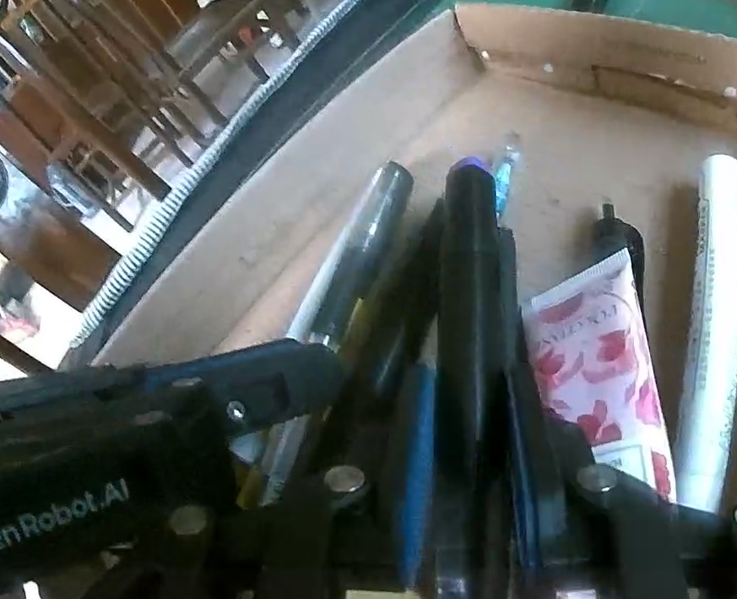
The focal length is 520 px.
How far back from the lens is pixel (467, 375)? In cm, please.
about 11.5cm
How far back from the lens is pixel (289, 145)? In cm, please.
about 20.7cm
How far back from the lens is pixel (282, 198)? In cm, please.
about 21.4cm
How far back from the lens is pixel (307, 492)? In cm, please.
about 7.9cm
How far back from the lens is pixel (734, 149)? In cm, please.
about 14.4cm
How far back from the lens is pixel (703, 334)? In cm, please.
about 11.3cm
